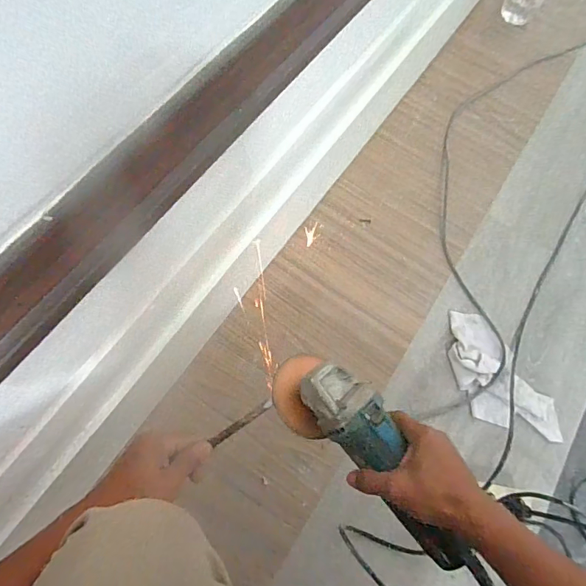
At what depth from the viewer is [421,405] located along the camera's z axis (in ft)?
2.372

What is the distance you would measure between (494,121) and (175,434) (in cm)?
96.2

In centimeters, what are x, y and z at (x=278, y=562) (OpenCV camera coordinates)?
(-2.2, 39.0, 62.0)

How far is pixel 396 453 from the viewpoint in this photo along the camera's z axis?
45.5 cm

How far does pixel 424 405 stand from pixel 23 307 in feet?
2.038

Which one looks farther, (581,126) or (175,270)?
(581,126)

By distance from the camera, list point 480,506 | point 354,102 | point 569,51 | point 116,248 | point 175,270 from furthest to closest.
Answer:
point 569,51 > point 354,102 > point 175,270 > point 480,506 > point 116,248

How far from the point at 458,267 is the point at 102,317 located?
2.180 ft

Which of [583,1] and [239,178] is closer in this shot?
[239,178]

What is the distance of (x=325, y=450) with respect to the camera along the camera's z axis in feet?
2.201

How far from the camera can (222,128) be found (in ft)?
1.249

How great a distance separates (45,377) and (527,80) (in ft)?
3.976

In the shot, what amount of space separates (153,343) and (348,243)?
44.3 centimetres

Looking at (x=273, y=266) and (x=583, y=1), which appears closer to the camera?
(x=273, y=266)

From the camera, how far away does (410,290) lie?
2.619 feet

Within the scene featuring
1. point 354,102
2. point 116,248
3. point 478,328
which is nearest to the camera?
point 116,248

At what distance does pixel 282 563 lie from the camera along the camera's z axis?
0.620 meters

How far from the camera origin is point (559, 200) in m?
0.903

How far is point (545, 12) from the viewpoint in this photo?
3.748ft

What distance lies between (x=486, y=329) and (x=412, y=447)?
0.399 m

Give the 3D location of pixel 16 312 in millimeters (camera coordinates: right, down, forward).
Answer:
(-198, 14, 292)

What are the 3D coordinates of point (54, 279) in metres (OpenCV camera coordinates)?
(-0.178, -0.010, 0.305)

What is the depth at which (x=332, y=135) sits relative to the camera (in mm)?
695
